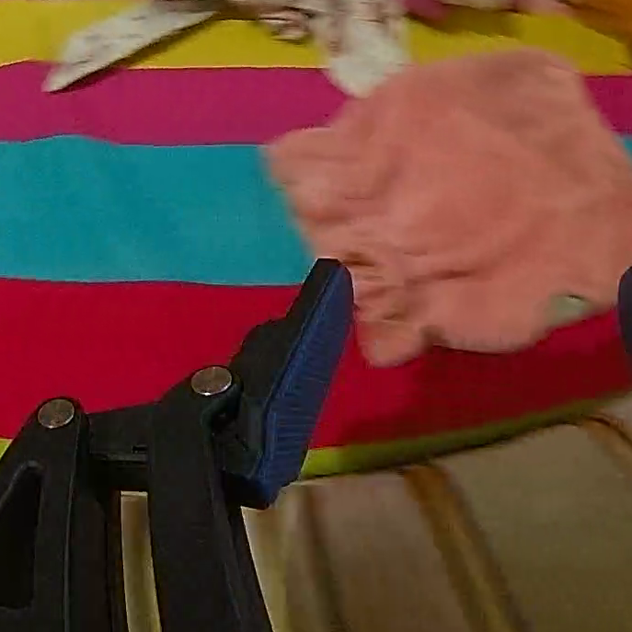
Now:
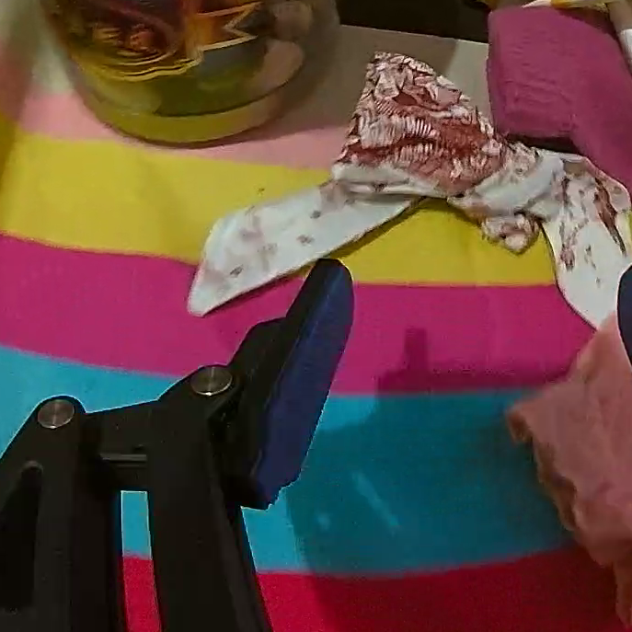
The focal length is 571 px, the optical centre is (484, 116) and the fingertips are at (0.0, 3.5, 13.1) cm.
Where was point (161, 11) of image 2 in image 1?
out of view
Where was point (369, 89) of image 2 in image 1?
out of view
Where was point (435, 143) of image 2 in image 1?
out of view
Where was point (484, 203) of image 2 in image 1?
out of view
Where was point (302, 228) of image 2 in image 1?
[130, 29]
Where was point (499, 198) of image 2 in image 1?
out of view
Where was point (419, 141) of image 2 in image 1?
out of view
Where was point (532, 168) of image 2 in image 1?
out of view
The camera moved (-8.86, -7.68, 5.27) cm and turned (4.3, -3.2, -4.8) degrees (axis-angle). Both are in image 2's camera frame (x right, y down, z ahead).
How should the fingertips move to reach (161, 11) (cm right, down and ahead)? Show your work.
Match in image 1: out of view, so can't triangulate
Estimated depth ≈ 14.8 cm
Right of the camera ≈ -9.6 cm
Down from the camera ≈ -3.1 cm
From the fingertips = (right, down, depth) - fingertips = (-9.6, -3.1, 14.8) - (0.0, 3.5, 13.1) = (-9.6, -6.6, 1.7) cm
Between the fingers? no
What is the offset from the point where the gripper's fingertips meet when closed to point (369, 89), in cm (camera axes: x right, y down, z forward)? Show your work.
Match in image 1: out of view, so can't triangulate
Estimated depth ≈ 20.0 cm
Right of the camera = (x - centre x) · depth / focal length = (369 - 484) · 20.0 / 571 = -4.0 cm
Down from the camera = (y - centre y) · depth / focal length = (89 - 116) · 20.0 / 571 = -0.9 cm
From the fingertips = (right, down, depth) - fingertips = (-4.0, -0.9, 20.0) - (0.0, 3.5, 13.1) = (-4.0, -4.4, 6.9) cm
Between the fingers? no
